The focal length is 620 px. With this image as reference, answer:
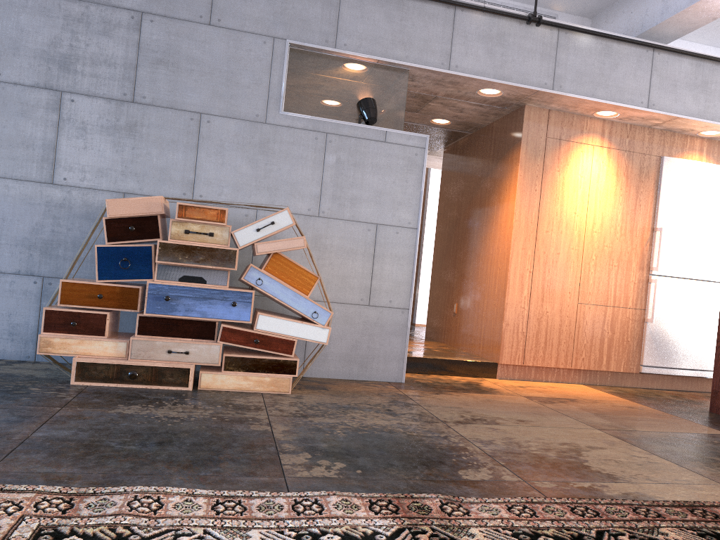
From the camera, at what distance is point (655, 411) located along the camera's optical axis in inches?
203

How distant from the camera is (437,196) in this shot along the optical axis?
34.2ft

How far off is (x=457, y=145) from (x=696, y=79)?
2821mm

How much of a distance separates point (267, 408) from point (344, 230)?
1.86m

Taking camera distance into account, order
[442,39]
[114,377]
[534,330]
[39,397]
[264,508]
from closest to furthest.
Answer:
[264,508] < [39,397] < [114,377] < [442,39] < [534,330]

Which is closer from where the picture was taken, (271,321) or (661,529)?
(661,529)

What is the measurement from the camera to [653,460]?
3510mm

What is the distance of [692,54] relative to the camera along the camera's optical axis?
19.3ft

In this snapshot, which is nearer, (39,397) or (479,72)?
(39,397)

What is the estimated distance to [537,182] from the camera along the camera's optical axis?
20.2 feet

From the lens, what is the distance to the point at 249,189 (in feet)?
16.4

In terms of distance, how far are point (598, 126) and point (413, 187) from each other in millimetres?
2285

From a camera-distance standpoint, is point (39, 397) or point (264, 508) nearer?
point (264, 508)

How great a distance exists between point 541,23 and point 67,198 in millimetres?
4175

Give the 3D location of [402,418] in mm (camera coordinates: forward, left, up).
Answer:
(3959, -103, -854)

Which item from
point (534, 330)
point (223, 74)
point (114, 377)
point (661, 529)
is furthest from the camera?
point (534, 330)

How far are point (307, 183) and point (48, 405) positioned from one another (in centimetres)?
257

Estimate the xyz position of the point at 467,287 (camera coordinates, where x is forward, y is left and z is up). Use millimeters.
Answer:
(7092, -927, -41)

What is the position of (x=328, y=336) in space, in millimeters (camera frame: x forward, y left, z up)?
(4457, 413, -378)

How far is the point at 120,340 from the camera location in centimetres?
412

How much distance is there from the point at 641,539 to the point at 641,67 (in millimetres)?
4903

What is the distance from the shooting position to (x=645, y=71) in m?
5.87

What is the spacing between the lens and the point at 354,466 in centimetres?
284
